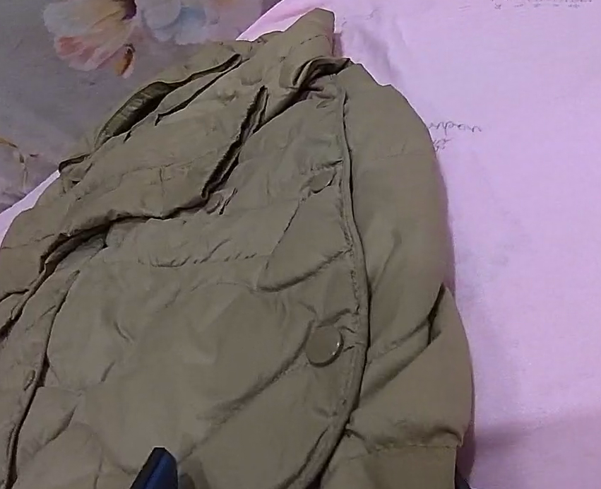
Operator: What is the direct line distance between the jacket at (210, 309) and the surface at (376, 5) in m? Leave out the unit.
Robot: 0.431
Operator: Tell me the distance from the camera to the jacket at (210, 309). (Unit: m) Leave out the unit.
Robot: 0.162
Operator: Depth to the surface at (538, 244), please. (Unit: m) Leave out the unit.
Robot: 0.138
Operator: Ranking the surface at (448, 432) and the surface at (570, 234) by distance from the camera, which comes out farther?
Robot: surface at (570, 234)
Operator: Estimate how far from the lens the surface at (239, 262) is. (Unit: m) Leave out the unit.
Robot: 0.178
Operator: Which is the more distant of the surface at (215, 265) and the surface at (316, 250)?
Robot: surface at (215, 265)
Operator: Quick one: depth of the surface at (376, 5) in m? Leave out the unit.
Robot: 0.445
